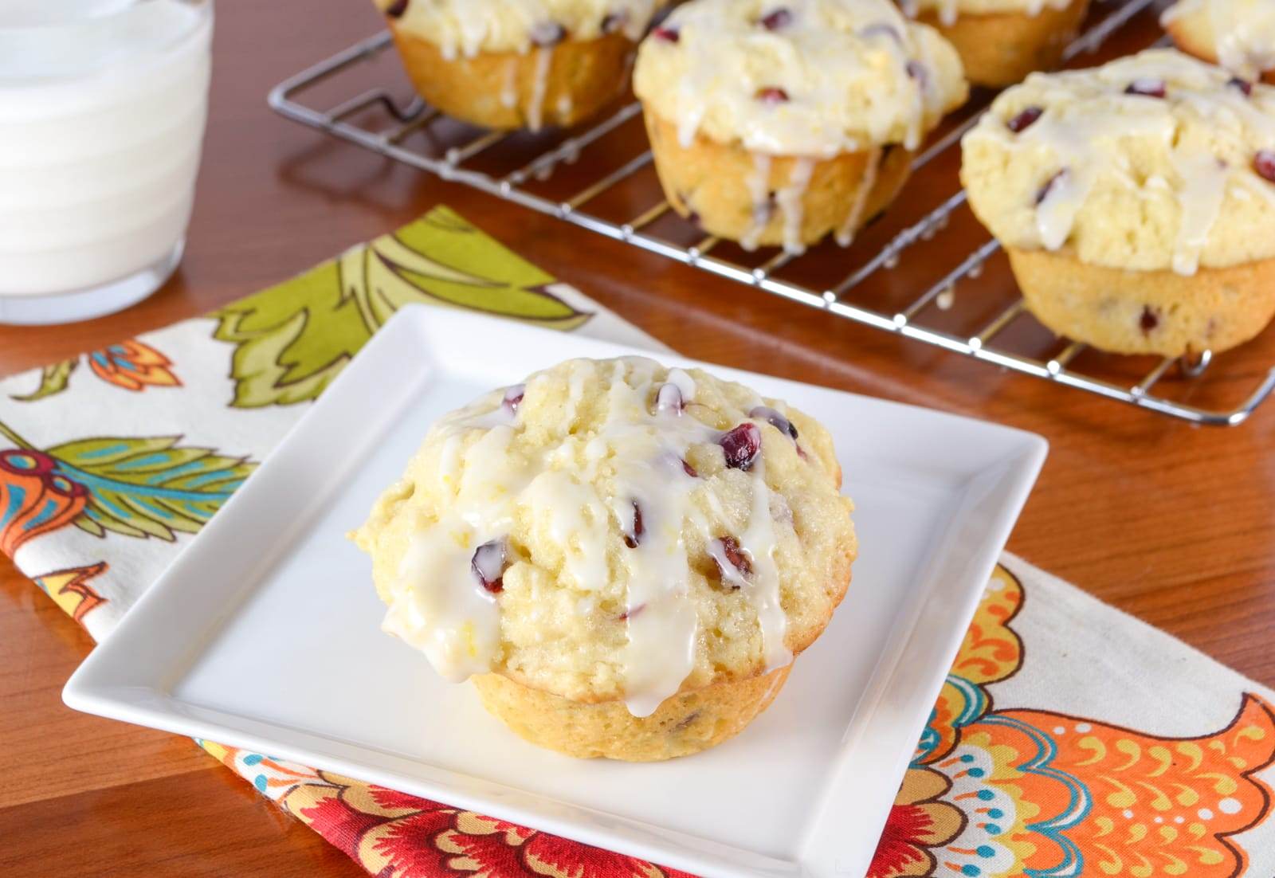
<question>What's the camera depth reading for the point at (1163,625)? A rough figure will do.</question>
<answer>~42 centimetres.</answer>
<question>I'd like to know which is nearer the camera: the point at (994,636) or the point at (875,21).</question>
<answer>The point at (994,636).</answer>
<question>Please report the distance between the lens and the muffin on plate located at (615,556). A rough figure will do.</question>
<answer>~36 centimetres.</answer>
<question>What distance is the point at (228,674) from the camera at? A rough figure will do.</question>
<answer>~39 centimetres.</answer>
